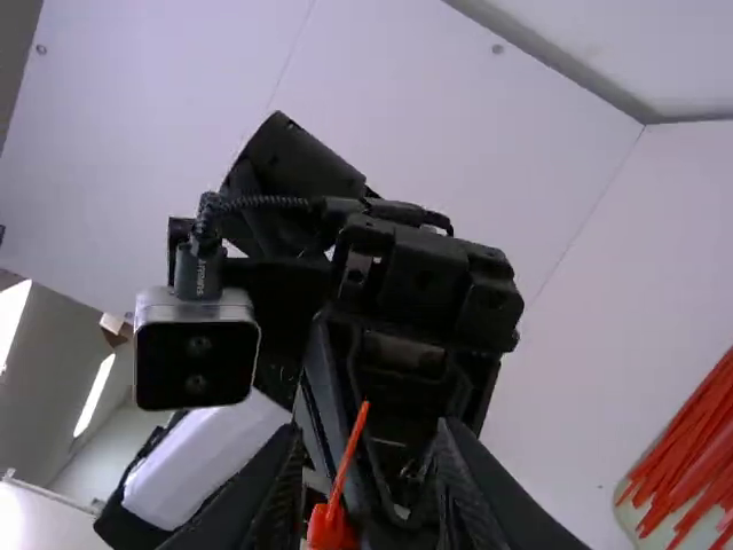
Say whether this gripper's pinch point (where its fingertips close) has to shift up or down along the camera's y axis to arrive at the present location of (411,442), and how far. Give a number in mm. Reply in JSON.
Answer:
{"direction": "down", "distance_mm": 20}

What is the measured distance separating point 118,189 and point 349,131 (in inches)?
16.24

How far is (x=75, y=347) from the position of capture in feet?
11.811

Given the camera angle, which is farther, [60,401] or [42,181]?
[60,401]

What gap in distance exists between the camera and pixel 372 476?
0.118 meters

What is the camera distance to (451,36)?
725 millimetres

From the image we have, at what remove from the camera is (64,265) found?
808mm

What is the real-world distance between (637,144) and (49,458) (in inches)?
184.33

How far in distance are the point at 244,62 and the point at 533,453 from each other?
29.96 inches

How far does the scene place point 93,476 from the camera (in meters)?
3.857

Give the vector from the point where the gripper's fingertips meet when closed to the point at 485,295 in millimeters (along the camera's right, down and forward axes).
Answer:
(37, -30, 52)

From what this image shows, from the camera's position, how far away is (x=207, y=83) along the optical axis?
0.729 m

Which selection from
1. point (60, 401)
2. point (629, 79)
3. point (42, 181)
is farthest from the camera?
point (60, 401)

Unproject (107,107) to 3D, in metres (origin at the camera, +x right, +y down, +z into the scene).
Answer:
(-0.430, -0.286, 0.733)

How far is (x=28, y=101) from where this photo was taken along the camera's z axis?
728mm

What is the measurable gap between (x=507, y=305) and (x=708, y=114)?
2.475ft

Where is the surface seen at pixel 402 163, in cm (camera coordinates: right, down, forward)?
(6.0, -20.3, 77.9)

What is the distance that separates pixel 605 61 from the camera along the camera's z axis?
2.294ft

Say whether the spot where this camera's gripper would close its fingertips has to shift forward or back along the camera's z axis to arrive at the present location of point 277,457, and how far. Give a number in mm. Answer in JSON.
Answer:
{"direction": "back", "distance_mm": 20}

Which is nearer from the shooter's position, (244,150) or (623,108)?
(244,150)

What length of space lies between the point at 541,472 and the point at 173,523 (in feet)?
1.658

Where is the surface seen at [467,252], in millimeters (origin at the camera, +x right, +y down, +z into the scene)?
(35, -10, 156)

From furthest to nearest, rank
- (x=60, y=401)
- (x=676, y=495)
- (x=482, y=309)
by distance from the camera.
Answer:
(x=60, y=401) → (x=676, y=495) → (x=482, y=309)

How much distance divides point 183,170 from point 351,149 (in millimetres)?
289

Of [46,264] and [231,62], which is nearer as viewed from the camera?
[231,62]

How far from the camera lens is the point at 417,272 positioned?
15.2 cm

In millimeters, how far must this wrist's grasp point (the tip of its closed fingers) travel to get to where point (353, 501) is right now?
28
